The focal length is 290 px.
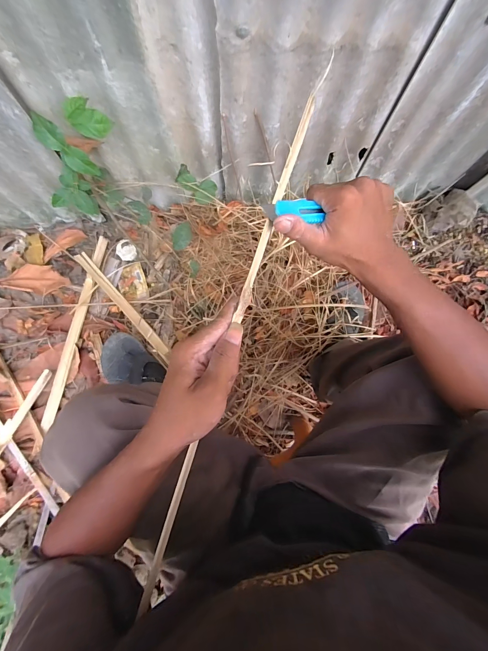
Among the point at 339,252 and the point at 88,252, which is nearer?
the point at 339,252

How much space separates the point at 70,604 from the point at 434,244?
1046 millimetres

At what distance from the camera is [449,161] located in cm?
74.7

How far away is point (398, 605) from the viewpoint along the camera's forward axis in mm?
221

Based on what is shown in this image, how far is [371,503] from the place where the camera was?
0.427 metres

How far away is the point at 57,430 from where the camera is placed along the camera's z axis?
348 millimetres

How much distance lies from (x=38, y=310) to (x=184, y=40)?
27.34 inches

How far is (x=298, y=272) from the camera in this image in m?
0.789

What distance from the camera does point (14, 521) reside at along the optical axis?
711 mm

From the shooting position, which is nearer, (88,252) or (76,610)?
(76,610)

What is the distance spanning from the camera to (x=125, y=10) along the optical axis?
0.441 metres

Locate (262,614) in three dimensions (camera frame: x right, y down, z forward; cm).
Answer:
(1.5, 23.2, 23.6)

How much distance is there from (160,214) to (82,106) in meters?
0.345

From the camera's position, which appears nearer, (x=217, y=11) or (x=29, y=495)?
(x=217, y=11)

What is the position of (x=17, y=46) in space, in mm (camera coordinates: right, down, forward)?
(-351, -432, 454)

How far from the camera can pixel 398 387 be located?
0.405 m

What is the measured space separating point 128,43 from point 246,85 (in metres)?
0.204

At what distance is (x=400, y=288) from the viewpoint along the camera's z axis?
300mm

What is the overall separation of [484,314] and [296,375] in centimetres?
59.3

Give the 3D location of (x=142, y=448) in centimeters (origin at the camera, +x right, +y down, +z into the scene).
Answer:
(-8.8, 10.7, 25.4)

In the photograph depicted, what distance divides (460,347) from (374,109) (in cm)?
56.0

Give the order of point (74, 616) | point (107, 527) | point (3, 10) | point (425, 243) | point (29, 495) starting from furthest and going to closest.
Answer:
point (425, 243) → point (29, 495) → point (3, 10) → point (107, 527) → point (74, 616)

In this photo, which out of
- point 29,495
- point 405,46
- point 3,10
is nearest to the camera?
point 3,10
